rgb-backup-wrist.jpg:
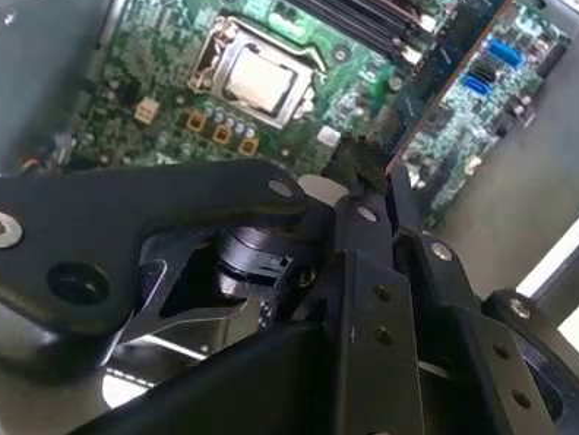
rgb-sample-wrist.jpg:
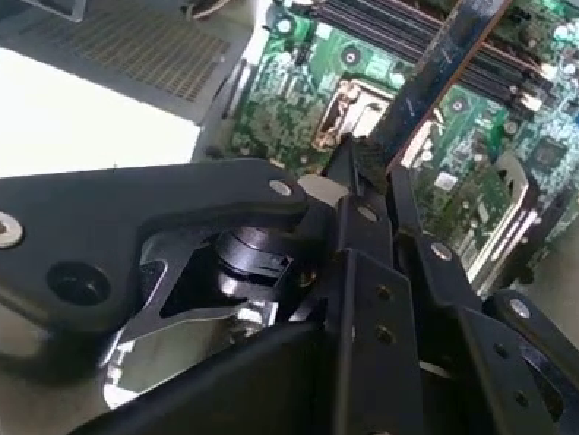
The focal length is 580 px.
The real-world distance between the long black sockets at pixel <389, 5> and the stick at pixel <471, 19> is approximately 195 millimeters.
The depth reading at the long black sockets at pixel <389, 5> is 324 millimeters.
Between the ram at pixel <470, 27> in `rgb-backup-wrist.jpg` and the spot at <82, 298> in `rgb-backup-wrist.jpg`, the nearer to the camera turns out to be the spot at <82, 298> in `rgb-backup-wrist.jpg`.
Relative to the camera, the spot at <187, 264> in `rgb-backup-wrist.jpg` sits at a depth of 106 millimeters.
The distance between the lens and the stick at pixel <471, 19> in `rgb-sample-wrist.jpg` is 142 millimeters.
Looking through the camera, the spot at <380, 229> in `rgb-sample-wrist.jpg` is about 123 millimeters away.
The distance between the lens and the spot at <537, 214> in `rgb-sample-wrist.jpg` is 384 millimeters.
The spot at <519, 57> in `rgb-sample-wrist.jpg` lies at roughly 324 millimeters from the camera.
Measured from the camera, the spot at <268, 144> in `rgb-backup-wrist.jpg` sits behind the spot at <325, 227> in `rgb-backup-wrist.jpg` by 269 millimeters.
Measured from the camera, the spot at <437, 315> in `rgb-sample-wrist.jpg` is 100 millimeters away.
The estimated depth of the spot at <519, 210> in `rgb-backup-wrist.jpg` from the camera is 321 millimeters.
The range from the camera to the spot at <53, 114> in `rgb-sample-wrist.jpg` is 228 millimeters.
